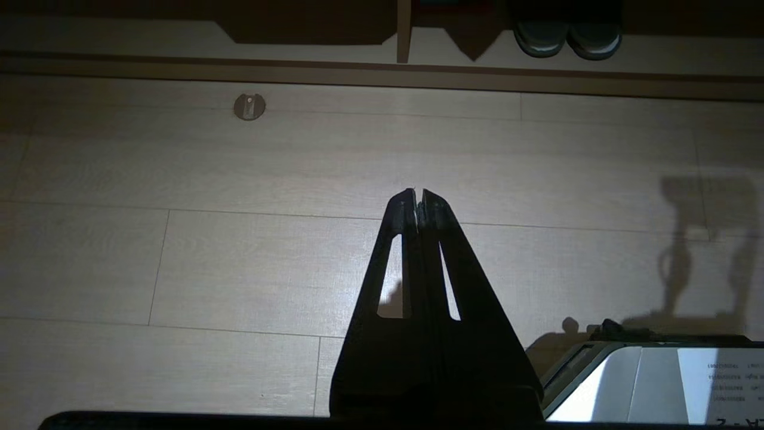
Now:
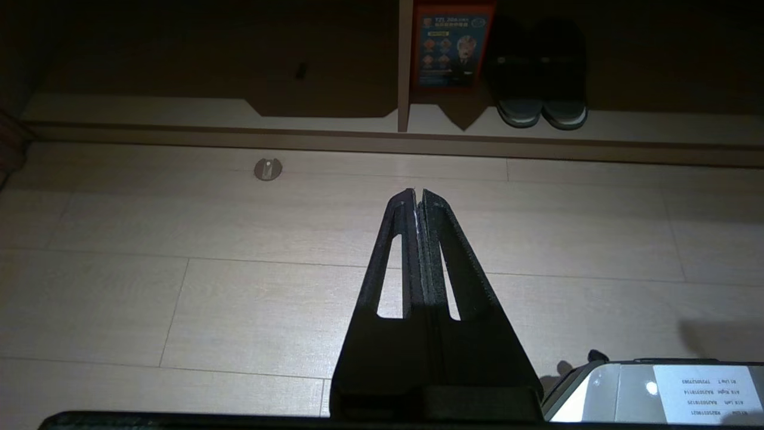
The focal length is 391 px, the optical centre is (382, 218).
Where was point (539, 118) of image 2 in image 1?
[563, 45]
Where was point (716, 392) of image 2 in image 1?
[743, 377]
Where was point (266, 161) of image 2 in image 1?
[247, 97]
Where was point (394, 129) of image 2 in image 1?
[392, 59]
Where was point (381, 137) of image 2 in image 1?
[378, 69]
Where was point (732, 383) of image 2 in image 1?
[761, 368]
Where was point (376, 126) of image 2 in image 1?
[372, 56]
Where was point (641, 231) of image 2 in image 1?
[665, 178]
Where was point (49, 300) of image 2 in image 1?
[23, 256]
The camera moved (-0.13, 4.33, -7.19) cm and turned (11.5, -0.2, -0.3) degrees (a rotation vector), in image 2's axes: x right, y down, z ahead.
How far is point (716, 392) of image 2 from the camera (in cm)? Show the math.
Same point in image 1: (743, 377)
Lens distortion: small
With the camera's turn undone = (743, 377) rotated by (-11.5, 0.2, 0.3) degrees = (786, 481)
Shift in y = 481 − 392 = 89 px
Pixels from centre = 481 − 218 = 263 px
Depth = (focal length × move down − pixels from centre × move ahead) ÷ shift = (391 × 4.33 − 263 × (-7.19)) ÷ 89 = (1693.03 − (-1890.97)) ÷ 89 = 3584 ÷ 89 = 40.3 cm
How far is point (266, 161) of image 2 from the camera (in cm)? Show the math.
Same point in image 1: (247, 97)
Lens distortion: small
With the camera's turn undone = (247, 97) rotated by (-11.5, 0.2, 0.3) degrees = (254, 178)
Shift in y = 178 − 161 = 17 px
Pixels from centre = 178 − 218 = -40 px
Depth = (focal length × move down − pixels from centre × move ahead) ÷ shift = (391 × 4.33 − (-40) × (-7.19)) ÷ 17 = (1693.03 − 287.6) ÷ 17 = 1405.43 ÷ 17 = 82.7 cm
